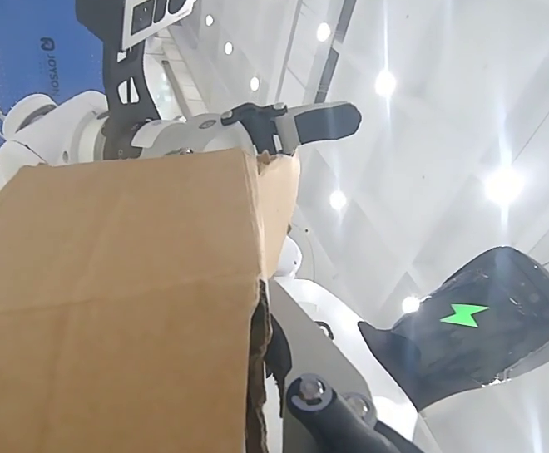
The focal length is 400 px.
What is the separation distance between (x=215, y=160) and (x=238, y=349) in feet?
0.256

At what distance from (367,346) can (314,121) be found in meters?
0.341

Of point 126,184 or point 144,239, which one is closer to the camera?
point 144,239

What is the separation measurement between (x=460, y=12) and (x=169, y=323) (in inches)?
208.45

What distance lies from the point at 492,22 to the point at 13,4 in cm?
414.8

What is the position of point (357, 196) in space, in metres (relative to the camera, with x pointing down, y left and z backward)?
(-0.414, -1.174, -5.817)

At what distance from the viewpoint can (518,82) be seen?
401.5cm

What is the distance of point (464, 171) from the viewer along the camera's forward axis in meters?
4.488

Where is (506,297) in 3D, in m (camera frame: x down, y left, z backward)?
(0.093, -0.305, -0.517)

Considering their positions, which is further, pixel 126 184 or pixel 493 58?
pixel 493 58

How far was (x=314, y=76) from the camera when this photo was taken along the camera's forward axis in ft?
20.562

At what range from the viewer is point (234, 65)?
24.894 feet

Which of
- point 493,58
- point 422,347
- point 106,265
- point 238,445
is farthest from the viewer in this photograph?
point 493,58

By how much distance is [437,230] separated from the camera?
490.7cm

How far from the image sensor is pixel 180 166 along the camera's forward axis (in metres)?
0.131

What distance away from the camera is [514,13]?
398.7cm

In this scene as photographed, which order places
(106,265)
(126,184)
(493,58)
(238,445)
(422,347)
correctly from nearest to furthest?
(238,445)
(106,265)
(126,184)
(422,347)
(493,58)

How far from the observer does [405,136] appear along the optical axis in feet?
16.824

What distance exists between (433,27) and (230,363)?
5474mm

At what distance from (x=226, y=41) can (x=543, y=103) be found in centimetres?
549.1

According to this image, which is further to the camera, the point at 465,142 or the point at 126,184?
the point at 465,142

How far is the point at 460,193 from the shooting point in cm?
461.8

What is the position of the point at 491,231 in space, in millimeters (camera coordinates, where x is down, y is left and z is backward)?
(53, -2357, -4383)
